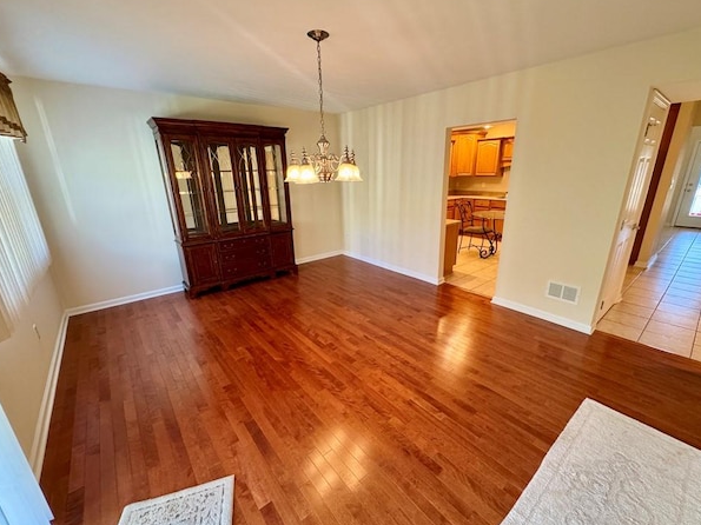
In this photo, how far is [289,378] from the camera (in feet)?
7.89

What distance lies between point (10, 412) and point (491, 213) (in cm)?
568

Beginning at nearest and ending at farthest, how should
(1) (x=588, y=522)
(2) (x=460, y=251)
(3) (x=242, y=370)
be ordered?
(1) (x=588, y=522) < (3) (x=242, y=370) < (2) (x=460, y=251)

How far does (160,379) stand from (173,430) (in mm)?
627

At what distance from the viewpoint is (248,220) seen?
4.21 meters

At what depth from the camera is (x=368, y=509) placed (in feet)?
4.77

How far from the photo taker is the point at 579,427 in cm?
185

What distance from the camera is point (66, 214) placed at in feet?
11.1

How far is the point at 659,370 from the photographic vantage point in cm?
233

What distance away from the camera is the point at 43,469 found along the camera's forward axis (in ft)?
5.69

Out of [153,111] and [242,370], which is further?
[153,111]

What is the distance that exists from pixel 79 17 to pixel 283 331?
2.70 meters

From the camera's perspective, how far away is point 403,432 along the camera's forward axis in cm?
187

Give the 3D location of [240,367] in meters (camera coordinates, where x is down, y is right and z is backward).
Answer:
(0.89, -0.92, -2.55)

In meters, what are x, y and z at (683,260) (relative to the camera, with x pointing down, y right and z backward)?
(-0.03, 5.53, -4.81)

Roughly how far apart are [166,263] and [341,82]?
318 cm

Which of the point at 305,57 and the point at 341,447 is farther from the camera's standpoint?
the point at 305,57

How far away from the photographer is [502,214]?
199 inches

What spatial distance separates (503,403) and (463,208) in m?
5.20

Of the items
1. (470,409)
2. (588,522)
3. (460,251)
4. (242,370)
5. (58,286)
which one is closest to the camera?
(588,522)

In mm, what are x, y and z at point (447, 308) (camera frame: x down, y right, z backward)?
(552, 1146, -3500)

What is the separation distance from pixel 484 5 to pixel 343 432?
9.02ft

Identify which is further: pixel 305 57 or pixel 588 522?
pixel 305 57
